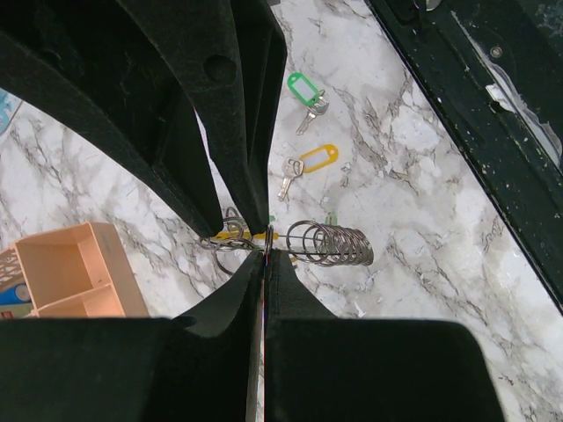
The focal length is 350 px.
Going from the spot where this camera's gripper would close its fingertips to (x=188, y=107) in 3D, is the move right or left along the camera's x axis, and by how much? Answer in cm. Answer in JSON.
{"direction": "left", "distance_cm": 3.2}

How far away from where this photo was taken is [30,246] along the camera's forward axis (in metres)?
0.395

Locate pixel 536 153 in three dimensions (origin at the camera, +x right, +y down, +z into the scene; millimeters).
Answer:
(261, -65, 354)

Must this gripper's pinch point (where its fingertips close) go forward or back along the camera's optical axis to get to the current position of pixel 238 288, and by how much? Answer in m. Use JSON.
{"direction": "back", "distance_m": 0.051}

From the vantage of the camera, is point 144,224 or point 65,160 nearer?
point 144,224

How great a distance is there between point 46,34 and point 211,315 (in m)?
0.073

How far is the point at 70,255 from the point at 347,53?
0.432 meters

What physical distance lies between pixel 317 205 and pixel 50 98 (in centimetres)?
32.7

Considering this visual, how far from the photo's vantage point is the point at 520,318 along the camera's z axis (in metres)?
0.344

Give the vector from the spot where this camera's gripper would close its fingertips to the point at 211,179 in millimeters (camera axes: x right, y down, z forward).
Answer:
(-25, -34, 4)

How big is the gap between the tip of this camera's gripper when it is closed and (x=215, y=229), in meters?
0.026

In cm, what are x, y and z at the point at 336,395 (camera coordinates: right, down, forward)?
(0.4, 1.5, 2.9)

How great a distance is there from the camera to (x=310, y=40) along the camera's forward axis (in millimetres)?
420

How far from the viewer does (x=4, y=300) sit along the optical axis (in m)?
0.443

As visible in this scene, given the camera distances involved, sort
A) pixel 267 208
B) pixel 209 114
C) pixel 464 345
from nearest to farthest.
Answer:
pixel 464 345, pixel 209 114, pixel 267 208

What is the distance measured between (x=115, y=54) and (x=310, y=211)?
315 millimetres

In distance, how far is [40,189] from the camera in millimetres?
491

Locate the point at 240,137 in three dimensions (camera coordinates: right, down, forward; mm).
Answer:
(-13, -24, 105)

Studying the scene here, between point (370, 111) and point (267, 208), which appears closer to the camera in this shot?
point (267, 208)

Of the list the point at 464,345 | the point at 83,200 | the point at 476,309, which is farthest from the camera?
the point at 83,200

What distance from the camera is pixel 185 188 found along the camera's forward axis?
12.9 centimetres

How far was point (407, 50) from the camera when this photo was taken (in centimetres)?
39.3

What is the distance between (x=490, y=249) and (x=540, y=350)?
0.353 ft

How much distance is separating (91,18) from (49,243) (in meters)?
0.415

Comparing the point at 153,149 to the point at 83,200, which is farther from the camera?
the point at 83,200

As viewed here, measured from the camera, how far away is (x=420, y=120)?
38.2 centimetres

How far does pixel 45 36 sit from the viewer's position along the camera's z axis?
0.076 m
